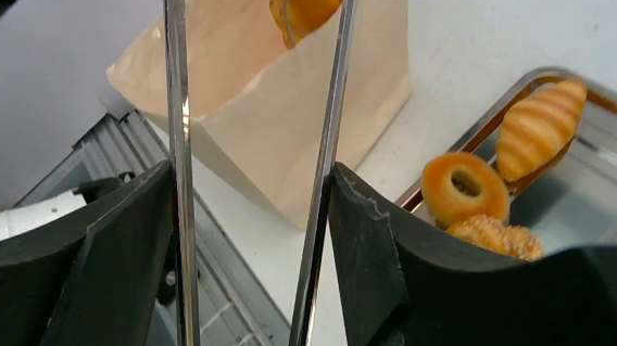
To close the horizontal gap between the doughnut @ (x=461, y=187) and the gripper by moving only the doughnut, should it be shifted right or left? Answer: left
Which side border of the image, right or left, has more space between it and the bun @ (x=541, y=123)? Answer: left
